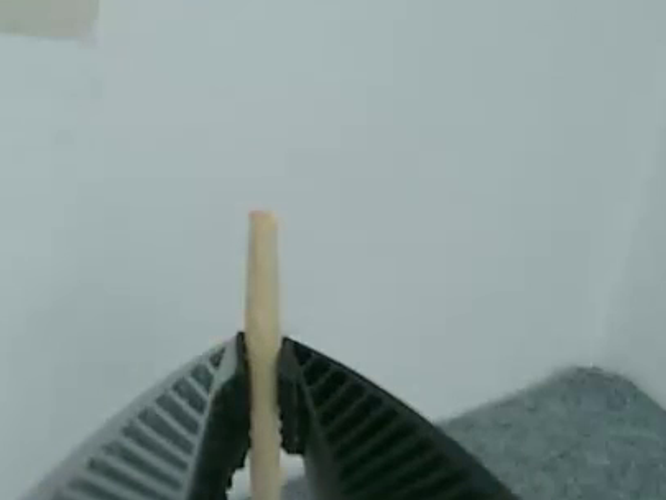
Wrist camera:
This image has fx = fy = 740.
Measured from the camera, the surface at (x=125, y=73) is 13.9 inches away.
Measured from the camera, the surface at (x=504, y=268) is 23.8 inches away.
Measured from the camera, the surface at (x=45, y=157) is 13.7 inches away.
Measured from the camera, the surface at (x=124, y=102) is 14.2 inches away.
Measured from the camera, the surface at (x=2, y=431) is 15.7 inches away.
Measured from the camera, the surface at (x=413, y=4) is 17.2 inches away.
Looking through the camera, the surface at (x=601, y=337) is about 29.1 inches away.
